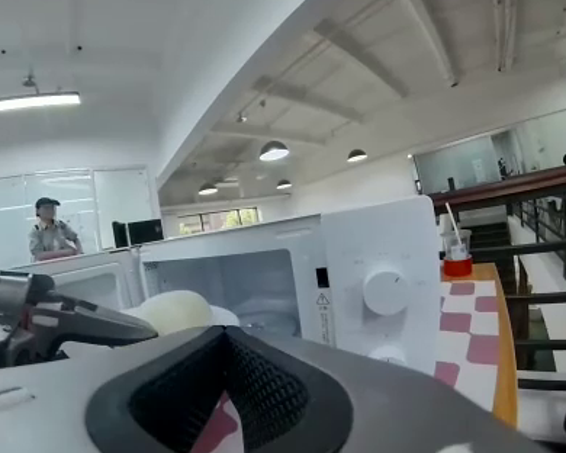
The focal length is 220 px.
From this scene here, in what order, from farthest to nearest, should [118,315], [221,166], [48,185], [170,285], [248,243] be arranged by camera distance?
[221,166], [48,185], [170,285], [248,243], [118,315]

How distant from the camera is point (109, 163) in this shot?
2.741 m

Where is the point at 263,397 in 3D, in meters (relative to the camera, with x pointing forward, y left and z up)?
(0.079, 0.005, -0.071)

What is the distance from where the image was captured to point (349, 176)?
5258 mm

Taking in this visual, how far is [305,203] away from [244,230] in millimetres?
5234

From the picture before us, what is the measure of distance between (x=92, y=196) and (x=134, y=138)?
1.231 m

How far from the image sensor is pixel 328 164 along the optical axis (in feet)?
18.085

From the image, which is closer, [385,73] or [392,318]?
[392,318]

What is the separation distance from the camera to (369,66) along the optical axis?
333.4 cm

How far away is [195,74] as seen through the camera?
6.004ft

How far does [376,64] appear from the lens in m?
3.324

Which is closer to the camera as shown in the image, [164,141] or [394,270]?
[394,270]

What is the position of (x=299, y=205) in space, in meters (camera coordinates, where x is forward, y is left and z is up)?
(5.402, -0.412, 0.506)

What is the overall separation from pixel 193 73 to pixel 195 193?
3.176 meters

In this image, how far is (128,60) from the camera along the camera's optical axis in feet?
6.744

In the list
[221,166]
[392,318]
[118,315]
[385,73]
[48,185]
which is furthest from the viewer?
[221,166]

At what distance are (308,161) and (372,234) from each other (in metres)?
5.537

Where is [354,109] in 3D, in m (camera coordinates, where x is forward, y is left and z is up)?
(4.723, -1.743, 2.618)

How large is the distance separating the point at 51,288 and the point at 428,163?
5561mm

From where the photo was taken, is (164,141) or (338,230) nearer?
(338,230)

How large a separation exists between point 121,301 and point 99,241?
3532mm

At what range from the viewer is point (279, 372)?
0.076m

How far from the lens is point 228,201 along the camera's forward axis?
16.806 ft
